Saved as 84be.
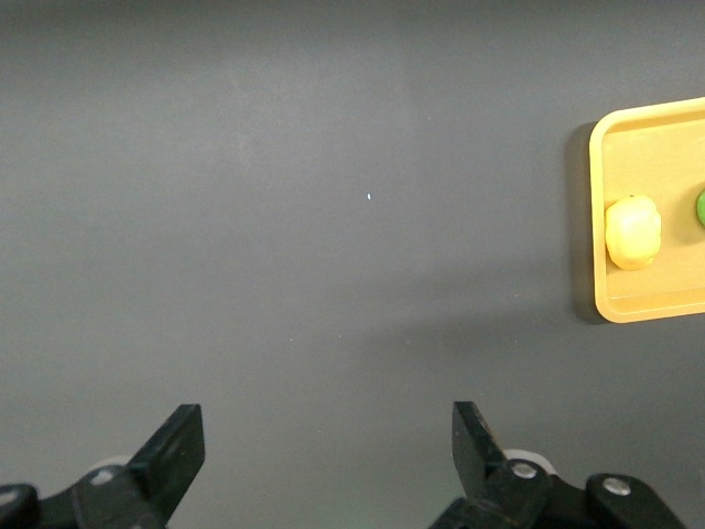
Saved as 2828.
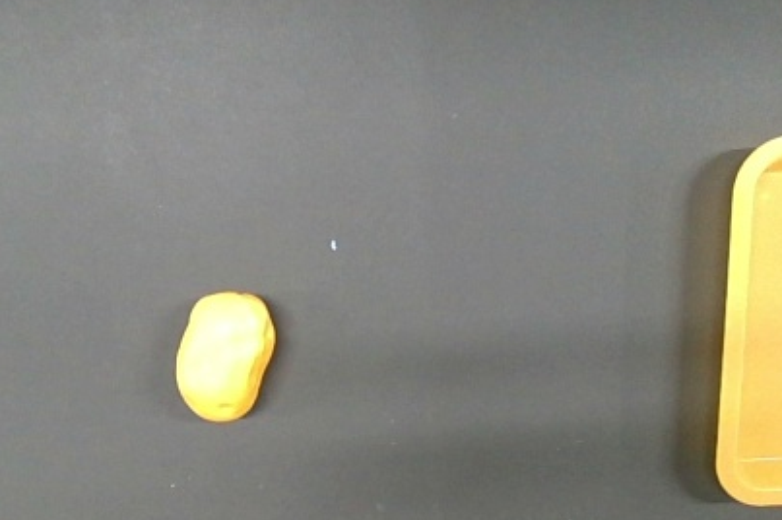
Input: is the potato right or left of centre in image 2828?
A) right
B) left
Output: B) left
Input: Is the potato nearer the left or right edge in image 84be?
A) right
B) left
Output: A) right
